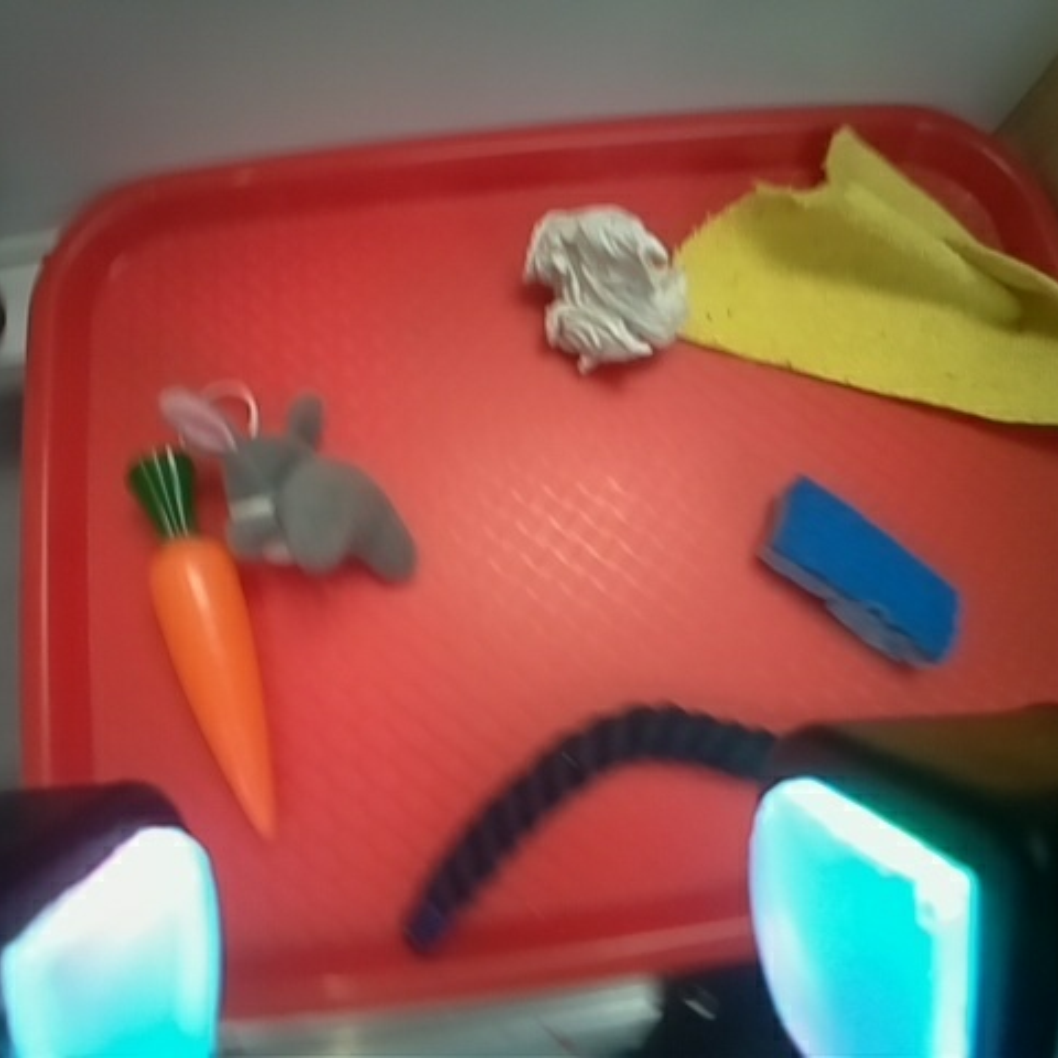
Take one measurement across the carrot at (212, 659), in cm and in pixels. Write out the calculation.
Actual size ≈ 12.2 cm
Endpoints: (160, 449), (255, 826)
Size in the image = √((255 − 160)² + (826 − 449)²) = 389 px
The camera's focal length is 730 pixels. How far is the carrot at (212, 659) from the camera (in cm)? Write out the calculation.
Distance from the camera = focal length × actual size / size in the image = 730 × 12.2 / 389 = 22.9 cm
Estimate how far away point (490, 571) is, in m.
0.25
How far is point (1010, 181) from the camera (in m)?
0.29
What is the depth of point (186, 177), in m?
0.27
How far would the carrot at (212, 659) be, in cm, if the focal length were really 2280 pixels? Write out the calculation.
Distance from the camera = focal length × actual size / size in the image = 2280 × 12.2 / 389 = 71.5 cm
